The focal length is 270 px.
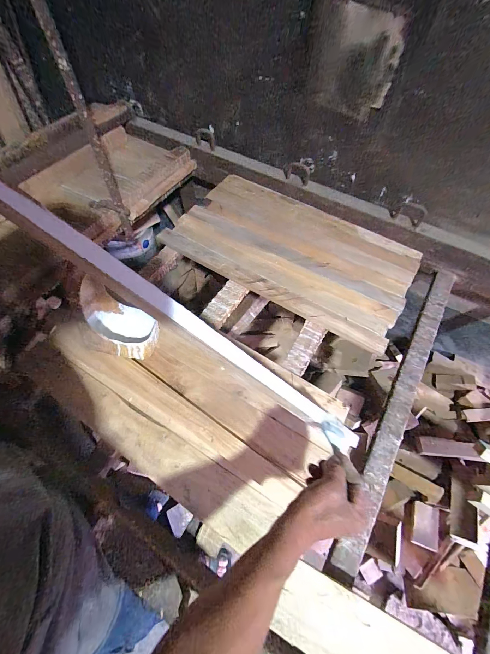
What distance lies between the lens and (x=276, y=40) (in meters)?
0.725

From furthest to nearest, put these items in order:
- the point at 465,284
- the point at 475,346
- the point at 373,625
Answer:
the point at 475,346
the point at 465,284
the point at 373,625

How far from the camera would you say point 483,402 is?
105.9cm

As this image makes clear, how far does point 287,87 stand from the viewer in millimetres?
830

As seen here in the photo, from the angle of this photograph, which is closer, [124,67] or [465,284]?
[465,284]

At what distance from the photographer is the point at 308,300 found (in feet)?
2.421

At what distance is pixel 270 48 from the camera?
0.753 m

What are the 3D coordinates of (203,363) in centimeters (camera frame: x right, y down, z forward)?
(-9.9, 8.6, 64.3)

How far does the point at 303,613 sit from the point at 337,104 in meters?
1.163

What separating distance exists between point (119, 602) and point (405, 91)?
1.192 m

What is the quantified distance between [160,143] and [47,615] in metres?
1.400

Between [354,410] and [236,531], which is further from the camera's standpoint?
[354,410]

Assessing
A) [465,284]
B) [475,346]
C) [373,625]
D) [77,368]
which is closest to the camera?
[373,625]

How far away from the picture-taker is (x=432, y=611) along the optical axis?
2.973 feet

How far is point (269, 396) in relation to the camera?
60.5 cm

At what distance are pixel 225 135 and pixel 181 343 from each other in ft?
2.861

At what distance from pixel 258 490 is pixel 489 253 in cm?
86.3

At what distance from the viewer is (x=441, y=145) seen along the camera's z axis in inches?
28.67

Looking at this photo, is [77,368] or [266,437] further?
[77,368]

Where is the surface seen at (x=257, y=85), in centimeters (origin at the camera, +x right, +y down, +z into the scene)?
(4.1, -75.8, 85.2)

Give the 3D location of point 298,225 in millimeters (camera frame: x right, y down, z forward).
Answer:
(174, -327, 877)

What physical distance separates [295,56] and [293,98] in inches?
3.98

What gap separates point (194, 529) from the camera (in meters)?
0.515
